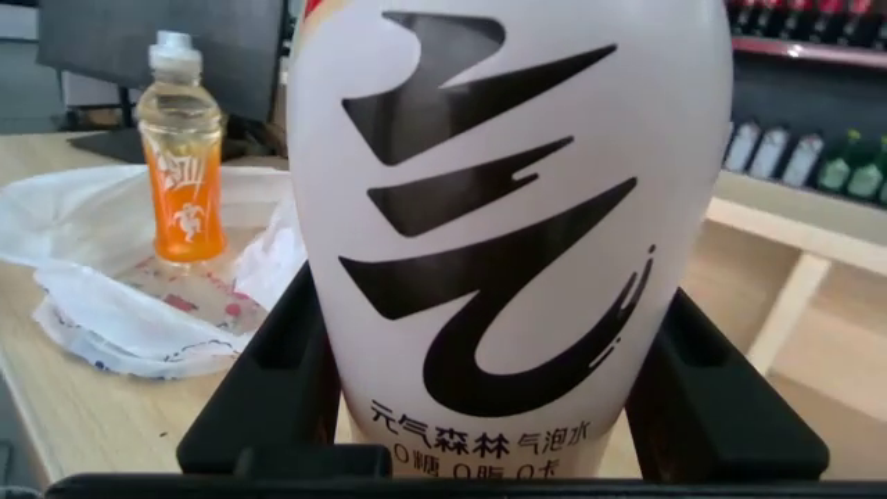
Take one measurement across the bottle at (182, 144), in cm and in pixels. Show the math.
True span ≈ 21.1 cm
Edges: (172, 32), (193, 262)
Apparent span = √((193 − 172)² + (262 − 32)²) = 231 px
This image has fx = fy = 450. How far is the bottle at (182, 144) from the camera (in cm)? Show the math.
Distance from the camera = focal length × true span / apparent span = 450 × 21.1 / 231 = 41.1 cm
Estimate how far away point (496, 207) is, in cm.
5.8
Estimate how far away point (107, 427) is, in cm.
29.4
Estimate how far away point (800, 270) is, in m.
0.325
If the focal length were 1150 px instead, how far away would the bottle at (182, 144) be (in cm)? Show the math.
Distance from the camera = focal length × true span / apparent span = 1150 × 21.1 / 231 = 105.0 cm
